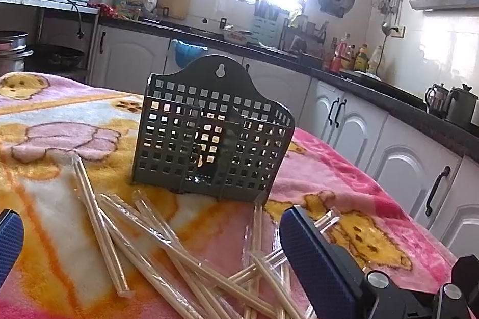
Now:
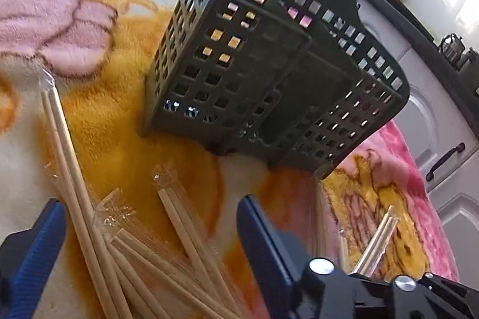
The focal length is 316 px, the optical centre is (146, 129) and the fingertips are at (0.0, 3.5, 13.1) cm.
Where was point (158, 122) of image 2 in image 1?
[137, 176]
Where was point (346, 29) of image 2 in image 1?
[254, 105]
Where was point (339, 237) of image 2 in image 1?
[275, 235]
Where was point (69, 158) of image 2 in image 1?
[87, 186]
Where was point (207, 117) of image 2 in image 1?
[164, 170]
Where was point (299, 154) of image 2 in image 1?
[235, 188]
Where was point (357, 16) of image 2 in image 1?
[259, 94]
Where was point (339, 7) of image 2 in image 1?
[243, 93]
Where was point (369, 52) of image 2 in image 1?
[276, 114]
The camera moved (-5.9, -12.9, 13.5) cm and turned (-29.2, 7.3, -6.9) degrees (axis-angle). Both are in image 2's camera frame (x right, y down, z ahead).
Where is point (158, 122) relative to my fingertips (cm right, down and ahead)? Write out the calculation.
Same point in image 1: (137, 176)
Lens distortion: small
Corrected for the turn = (137, 176) rotated by (29.2, -7.3, 6.9) degrees = (98, 5)
Parallax in y = 5 - 122 = -117 px
Pixels from centre = 5 - 129 = -124 px
Depth = (focal length * move down - pixels from centre * move ahead) / parallax = (316 * (-12.9) - (-124) * 13.5) / (-117) = (-4076.4 - (-1674)) / (-117) = -2402.4 / (-117) = 20.5 cm
Right of the camera = (x - centre x) * depth / focal length = (158 - 146) * 20.5 / 316 = 0.8 cm
Down from the camera = (y - centre y) * depth / focal length = (122 - 129) * 20.5 / 316 = -0.5 cm
Offset = (right, down, depth) - fingertips = (0.8, -0.5, 20.5) - (0.0, 3.5, 13.1) = (0.8, -4.0, 7.4) cm
Would closing now pinch that exact spot? no
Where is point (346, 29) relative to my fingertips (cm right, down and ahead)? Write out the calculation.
Same point in image 1: (254, 105)
Lens distortion: too large to triangulate
Depth by eye ~ 21.5 cm
Right of the camera ~ 16.8 cm
Down from the camera ~ -8.4 cm
Offset = (right, down, depth) - fingertips = (16.8, -8.4, 21.5) - (0.0, 3.5, 13.1) = (16.8, -11.9, 8.4) cm
Would closing now pinch that exact spot? no
